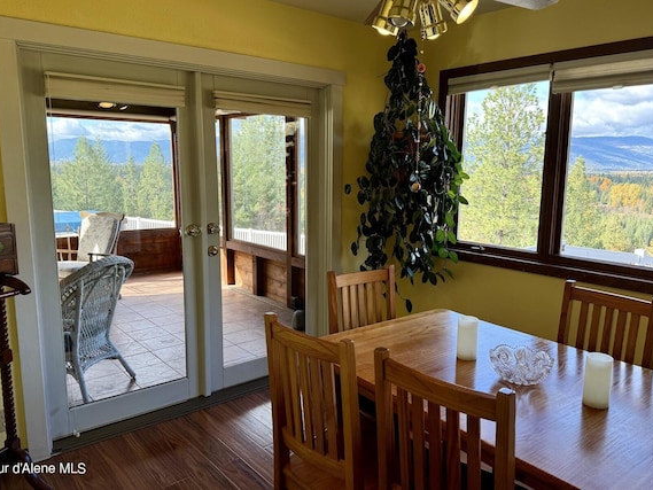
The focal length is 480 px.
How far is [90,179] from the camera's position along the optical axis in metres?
2.62

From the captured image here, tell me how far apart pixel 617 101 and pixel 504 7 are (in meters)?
0.91

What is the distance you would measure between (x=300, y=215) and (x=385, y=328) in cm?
149

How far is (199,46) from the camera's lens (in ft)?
8.79

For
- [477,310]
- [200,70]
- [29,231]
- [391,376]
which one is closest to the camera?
[391,376]

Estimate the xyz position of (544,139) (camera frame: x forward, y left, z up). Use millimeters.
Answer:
(2966, -1348, 652)

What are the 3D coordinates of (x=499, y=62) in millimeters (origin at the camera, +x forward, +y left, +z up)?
(3085, -1112, 1170)

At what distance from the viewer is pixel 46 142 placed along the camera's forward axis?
2.42 metres

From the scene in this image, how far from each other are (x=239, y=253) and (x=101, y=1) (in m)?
1.60

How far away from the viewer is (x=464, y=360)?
1808 millimetres

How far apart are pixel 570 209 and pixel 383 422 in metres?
2.18

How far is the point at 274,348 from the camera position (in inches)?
62.2

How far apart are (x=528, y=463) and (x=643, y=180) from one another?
204 centimetres

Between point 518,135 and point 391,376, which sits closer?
point 391,376

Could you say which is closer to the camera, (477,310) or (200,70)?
(200,70)

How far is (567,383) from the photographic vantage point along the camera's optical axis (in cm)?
162

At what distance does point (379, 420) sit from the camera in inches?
51.9

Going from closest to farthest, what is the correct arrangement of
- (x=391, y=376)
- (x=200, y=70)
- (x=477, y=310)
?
1. (x=391, y=376)
2. (x=200, y=70)
3. (x=477, y=310)

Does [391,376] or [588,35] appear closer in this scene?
[391,376]

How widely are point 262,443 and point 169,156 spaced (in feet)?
5.56

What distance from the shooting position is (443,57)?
11.2 feet

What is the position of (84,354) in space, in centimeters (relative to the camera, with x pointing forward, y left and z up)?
(268, 132, -60)

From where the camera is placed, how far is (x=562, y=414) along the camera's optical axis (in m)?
1.42
